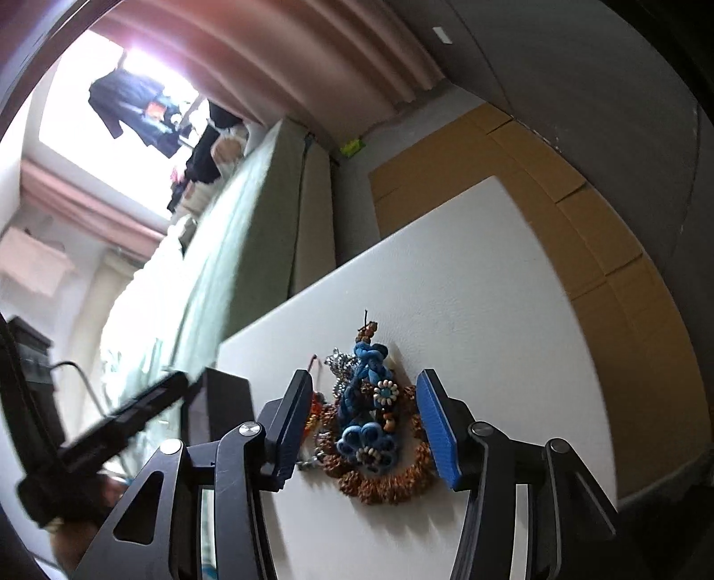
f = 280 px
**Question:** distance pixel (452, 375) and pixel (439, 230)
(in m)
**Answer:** 0.105

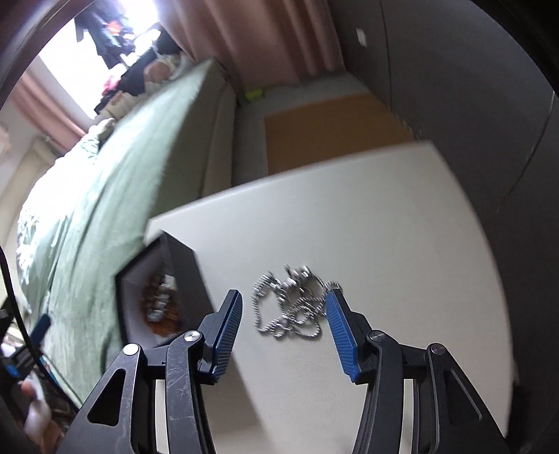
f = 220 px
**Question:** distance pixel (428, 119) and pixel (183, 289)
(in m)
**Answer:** 0.882

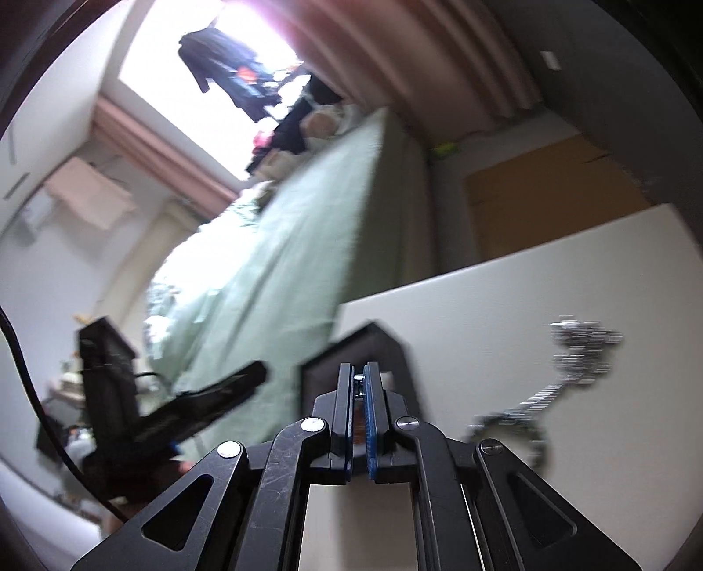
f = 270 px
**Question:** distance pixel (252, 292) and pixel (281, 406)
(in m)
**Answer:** 0.448

